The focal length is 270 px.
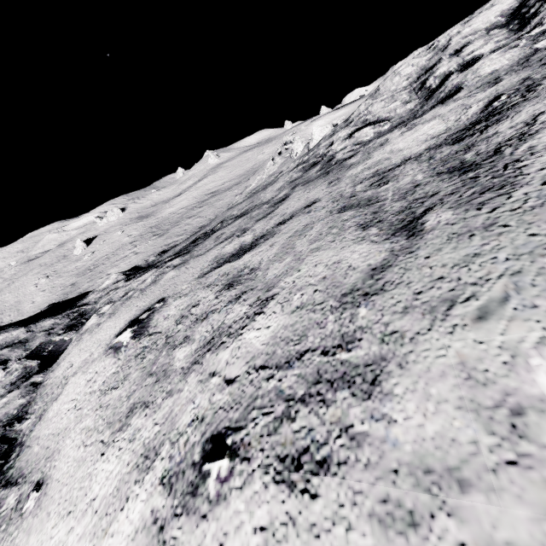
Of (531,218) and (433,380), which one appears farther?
(531,218)

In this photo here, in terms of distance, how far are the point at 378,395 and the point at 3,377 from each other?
611 cm

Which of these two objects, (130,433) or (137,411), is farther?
(137,411)

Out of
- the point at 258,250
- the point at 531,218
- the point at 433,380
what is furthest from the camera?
the point at 258,250

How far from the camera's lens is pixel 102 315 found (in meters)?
4.86

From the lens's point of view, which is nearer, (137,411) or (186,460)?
(186,460)

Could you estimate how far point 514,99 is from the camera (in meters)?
2.81

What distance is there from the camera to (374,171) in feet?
11.5

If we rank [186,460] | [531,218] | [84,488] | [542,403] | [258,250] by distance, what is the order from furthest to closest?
[258,250] > [84,488] > [186,460] > [531,218] > [542,403]

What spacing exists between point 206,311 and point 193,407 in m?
1.07

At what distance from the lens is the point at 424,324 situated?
4.19ft

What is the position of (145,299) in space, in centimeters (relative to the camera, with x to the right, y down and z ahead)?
(-200, 42, 428)

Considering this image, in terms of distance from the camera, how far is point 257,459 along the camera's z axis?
4.24 ft

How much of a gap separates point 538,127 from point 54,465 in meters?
4.81

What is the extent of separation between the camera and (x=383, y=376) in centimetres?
122

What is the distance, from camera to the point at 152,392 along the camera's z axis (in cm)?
227

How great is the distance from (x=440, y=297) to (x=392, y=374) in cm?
46

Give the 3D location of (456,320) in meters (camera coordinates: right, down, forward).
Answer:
(0.81, 0.21, 1.20)

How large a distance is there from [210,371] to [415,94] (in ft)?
22.9

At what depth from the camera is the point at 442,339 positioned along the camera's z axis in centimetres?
118

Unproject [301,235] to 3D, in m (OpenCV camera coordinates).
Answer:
(0.30, -0.39, 2.90)

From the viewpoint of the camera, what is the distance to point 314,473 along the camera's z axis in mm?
1108

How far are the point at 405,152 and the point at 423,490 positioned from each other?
3.61 metres
